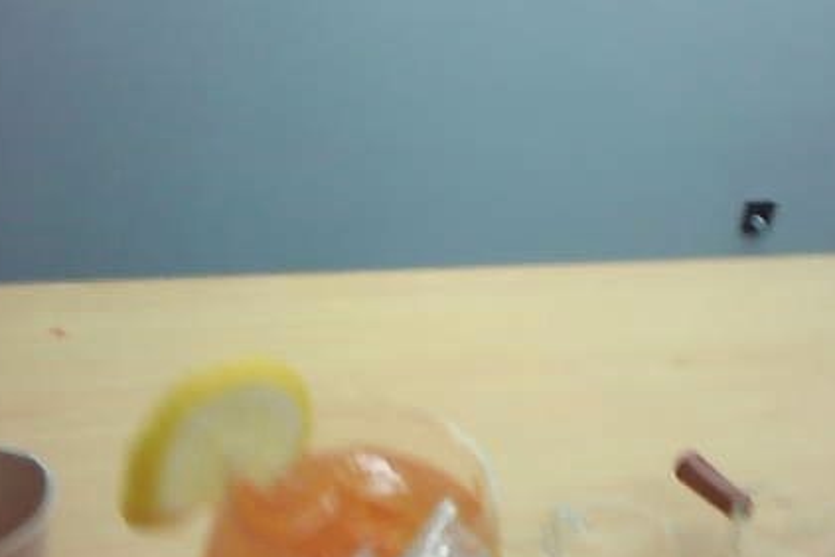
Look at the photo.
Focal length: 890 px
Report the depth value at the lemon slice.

Estimated at 0.205 m.

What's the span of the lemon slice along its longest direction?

around 0.044 m

